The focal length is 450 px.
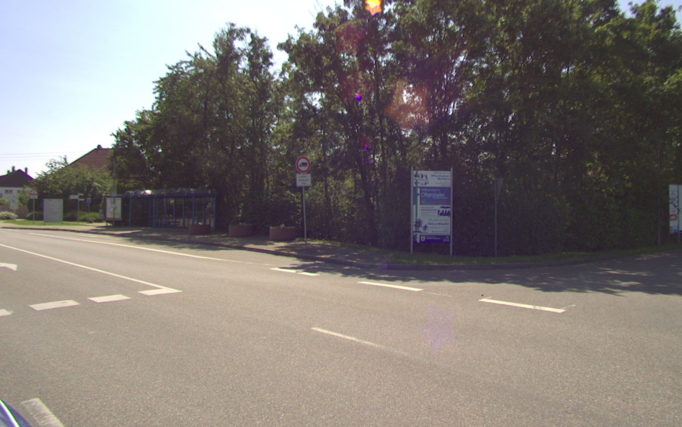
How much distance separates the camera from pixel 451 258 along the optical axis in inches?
547

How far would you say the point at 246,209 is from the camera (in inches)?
994

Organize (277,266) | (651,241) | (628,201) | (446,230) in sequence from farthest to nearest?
(651,241) → (628,201) → (446,230) → (277,266)

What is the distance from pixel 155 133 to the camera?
30598 millimetres

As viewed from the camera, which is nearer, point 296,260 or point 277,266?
point 277,266

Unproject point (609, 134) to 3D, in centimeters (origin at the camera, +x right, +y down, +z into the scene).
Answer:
(1080, -308, 1737)

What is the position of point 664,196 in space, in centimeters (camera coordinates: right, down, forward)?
(1518, -78, 2015)

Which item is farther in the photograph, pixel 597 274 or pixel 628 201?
pixel 628 201

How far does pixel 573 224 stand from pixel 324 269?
11.1 meters

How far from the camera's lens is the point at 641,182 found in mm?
19140

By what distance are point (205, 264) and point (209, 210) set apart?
70.7 feet

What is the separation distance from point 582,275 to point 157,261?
11.9 metres

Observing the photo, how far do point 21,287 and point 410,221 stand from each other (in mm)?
10157

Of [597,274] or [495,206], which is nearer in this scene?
[597,274]

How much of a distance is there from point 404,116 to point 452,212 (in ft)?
12.3

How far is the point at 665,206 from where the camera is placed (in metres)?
21.1

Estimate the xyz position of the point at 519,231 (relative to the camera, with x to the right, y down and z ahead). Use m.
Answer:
(6.11, 0.60, 15.08)

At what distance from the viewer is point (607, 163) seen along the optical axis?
1951 cm

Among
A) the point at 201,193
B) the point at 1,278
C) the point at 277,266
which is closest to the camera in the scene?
the point at 1,278

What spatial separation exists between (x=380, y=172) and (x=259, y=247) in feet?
19.2

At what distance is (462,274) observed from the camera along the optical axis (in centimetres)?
1136

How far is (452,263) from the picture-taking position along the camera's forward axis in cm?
1282

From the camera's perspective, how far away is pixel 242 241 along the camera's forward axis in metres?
21.3
